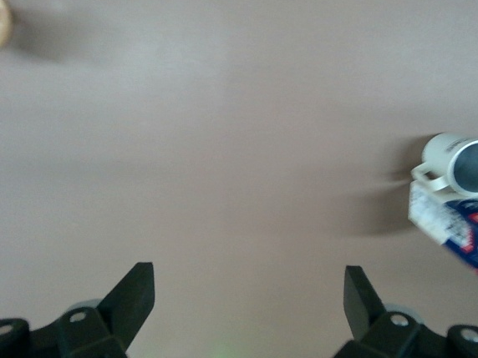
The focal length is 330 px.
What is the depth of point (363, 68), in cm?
51.9
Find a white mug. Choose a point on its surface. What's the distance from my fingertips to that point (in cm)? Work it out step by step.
Where the fingertips would meet: at (249, 283), depth ≈ 16.4 cm
White mug: at (470, 165), depth ≈ 51.9 cm
Forward = object depth - fingertip depth = 51.9 - 16.4 = 35.5 cm
Right of the fingertips ≈ 33.5 cm
Down from the fingertips ≈ -5.5 cm
Distance = √(forward² + right² + down²) = √(35.5² + 33.5² + (-5.5)²) = 49.1 cm
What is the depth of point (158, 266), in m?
0.612
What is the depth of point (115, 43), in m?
0.520
